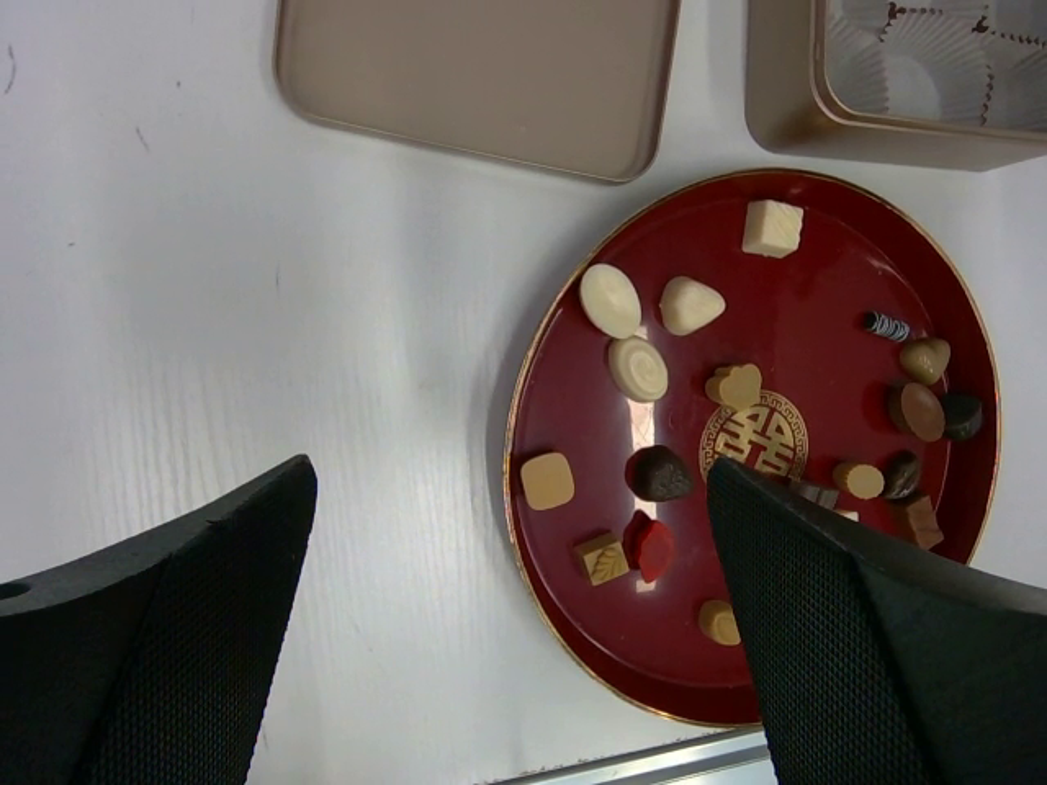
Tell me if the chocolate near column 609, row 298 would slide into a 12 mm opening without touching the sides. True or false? False
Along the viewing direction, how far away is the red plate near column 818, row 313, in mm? 364 mm, roughly.
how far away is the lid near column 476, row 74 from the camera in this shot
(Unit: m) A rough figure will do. Around 0.31 m.
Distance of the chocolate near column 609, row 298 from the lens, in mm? Somewhere near 316 mm.
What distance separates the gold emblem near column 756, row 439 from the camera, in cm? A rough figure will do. Around 36 cm.
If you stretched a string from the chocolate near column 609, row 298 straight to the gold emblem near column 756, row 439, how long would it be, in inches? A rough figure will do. About 5 in, straight-line.
